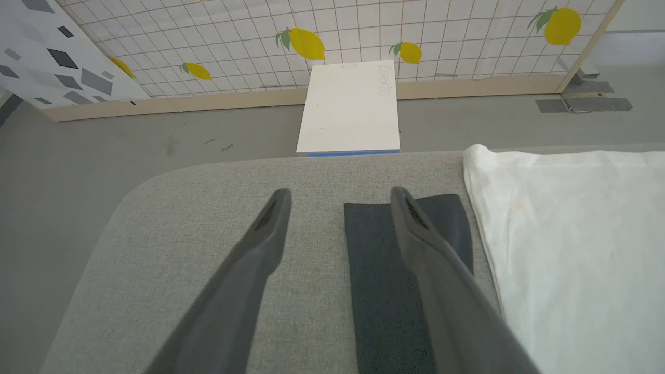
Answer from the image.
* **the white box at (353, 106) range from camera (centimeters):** 61.1
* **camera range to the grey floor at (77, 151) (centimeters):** 93.4
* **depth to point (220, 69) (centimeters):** 74.4
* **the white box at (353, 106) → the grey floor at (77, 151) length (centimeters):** 107.3
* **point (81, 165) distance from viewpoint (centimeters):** 89.0
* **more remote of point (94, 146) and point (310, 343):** point (94, 146)
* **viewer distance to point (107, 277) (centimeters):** 24.8
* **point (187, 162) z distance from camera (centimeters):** 80.6
